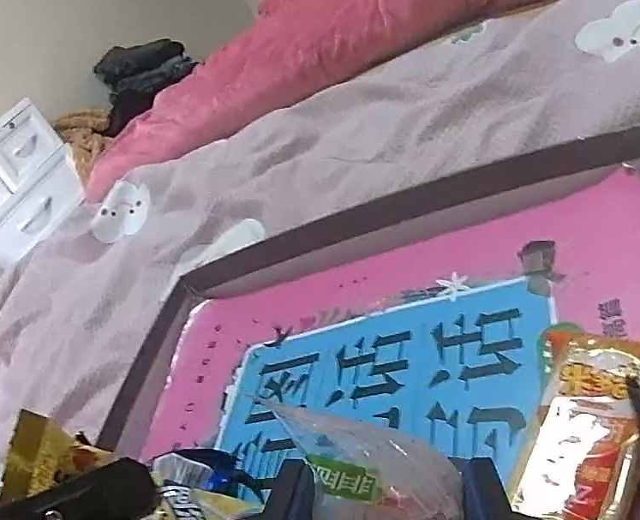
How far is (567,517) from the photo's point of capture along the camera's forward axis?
0.114 meters

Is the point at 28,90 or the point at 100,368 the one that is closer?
the point at 100,368

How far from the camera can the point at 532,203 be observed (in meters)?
0.249

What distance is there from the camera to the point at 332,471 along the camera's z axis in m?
0.108

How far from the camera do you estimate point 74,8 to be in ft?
6.834

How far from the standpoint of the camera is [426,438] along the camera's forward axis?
0.185 metres

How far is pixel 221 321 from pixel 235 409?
0.256 feet

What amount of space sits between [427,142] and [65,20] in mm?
2338

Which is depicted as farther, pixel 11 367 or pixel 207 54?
pixel 207 54

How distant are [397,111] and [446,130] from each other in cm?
7.3

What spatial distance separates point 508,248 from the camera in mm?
239

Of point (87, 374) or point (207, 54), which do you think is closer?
point (87, 374)

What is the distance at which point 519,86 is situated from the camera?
1.103 feet

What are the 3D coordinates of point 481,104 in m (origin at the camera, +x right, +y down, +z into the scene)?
(0.108, -0.111, 0.344)

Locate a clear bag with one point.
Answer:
(397, 511)

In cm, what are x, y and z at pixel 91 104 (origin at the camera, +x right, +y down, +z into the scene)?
(-101.8, -70.7, 211.3)

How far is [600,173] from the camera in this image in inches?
8.98

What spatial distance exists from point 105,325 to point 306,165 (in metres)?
0.218
